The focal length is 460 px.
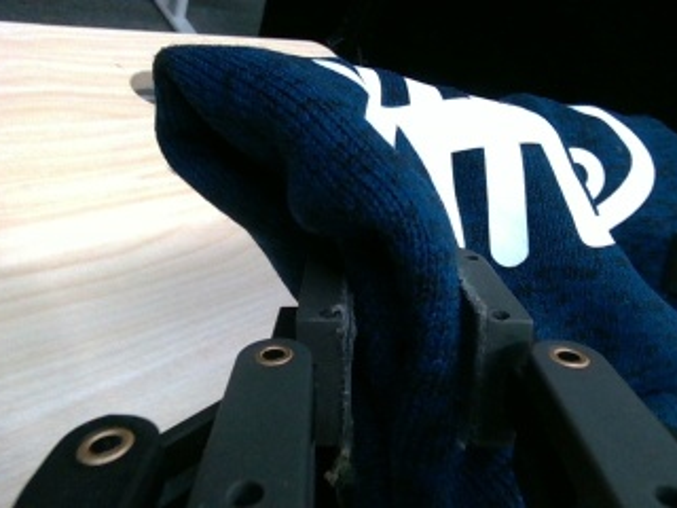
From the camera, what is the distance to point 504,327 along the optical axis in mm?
74

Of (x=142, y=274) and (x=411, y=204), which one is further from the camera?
(x=142, y=274)

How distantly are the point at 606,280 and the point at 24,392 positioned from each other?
24.5 cm

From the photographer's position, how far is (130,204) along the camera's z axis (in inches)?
12.00

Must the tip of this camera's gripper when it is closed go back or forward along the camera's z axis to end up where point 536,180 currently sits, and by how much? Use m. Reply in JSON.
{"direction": "forward", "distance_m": 0.037}

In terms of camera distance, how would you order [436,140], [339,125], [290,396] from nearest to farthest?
1. [290,396]
2. [339,125]
3. [436,140]

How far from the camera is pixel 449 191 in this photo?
0.458ft

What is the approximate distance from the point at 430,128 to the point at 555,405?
0.313 feet

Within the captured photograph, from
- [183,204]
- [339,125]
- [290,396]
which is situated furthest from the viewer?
[183,204]

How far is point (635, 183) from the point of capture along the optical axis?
165 mm

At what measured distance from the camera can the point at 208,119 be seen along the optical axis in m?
0.094

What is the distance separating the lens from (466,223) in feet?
0.460

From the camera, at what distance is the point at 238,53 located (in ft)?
0.303

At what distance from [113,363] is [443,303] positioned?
0.213 m

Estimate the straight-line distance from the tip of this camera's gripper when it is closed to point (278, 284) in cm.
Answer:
20.8

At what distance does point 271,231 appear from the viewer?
0.353ft

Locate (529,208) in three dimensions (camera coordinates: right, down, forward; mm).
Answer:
(62, -15, 146)

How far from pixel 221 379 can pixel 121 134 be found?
201 mm

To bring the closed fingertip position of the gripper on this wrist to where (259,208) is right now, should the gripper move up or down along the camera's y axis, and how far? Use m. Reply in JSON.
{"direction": "up", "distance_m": 0.018}

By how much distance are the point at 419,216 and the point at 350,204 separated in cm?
1.3

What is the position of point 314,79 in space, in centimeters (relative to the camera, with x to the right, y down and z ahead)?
(-0.5, -3.4, 9.1)

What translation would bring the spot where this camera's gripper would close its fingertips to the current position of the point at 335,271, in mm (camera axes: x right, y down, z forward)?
(-14, -4, -20)

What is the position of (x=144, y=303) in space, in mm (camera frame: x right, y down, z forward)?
(-110, 28, 266)

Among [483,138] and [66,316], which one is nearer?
[483,138]

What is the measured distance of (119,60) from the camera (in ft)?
1.285

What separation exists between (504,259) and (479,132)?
42 millimetres

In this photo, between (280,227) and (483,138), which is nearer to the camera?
(280,227)
